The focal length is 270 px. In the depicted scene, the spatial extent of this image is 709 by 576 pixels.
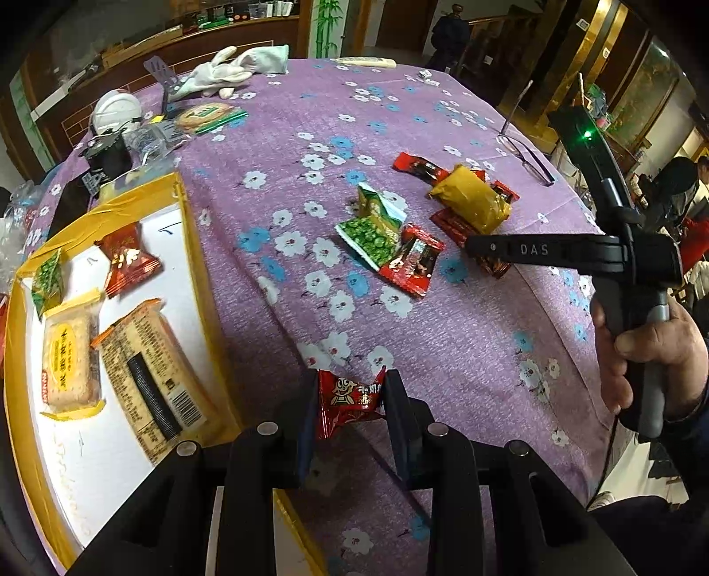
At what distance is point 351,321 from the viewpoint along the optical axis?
0.18m

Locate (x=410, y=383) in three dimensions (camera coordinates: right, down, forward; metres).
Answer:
(0.040, 0.052, 0.172)

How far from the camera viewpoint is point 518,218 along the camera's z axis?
0.27m

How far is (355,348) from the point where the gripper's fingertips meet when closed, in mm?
46

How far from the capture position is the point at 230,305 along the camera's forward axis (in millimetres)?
180

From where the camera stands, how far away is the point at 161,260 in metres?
0.18

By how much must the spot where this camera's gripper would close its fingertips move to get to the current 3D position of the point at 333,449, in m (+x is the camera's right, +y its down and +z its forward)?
(-0.010, 0.053, 0.018)

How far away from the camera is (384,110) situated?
0.34 metres

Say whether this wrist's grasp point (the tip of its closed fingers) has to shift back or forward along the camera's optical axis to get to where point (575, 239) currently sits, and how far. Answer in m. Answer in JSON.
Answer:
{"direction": "back", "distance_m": 0.028}

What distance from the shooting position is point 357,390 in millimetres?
113

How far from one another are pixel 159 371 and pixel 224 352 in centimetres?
4.6

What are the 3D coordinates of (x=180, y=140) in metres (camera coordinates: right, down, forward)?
(-0.208, -0.202, 0.238)

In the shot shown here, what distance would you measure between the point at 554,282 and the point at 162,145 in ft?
1.55

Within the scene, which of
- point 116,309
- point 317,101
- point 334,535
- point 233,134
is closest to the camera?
point 334,535

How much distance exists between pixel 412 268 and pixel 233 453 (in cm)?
17.3

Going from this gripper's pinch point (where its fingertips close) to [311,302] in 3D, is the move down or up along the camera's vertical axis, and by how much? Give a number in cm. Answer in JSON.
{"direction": "up", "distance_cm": 3.7}

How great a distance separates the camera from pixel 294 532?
0.10 m

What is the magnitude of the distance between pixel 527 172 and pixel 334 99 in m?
0.33

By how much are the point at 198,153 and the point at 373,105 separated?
27.1 centimetres

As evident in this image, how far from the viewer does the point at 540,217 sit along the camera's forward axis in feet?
0.93

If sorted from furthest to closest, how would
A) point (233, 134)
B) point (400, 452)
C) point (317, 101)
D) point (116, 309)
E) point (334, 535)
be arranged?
point (317, 101) > point (233, 134) > point (116, 309) > point (334, 535) > point (400, 452)

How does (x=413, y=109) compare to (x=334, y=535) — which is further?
(x=413, y=109)

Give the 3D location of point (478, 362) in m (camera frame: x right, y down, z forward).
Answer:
(0.097, 0.043, 0.187)

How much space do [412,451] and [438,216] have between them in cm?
22.4

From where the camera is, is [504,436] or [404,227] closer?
[504,436]

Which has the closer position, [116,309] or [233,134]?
[116,309]

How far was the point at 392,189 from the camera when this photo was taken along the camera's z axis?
9.92 inches
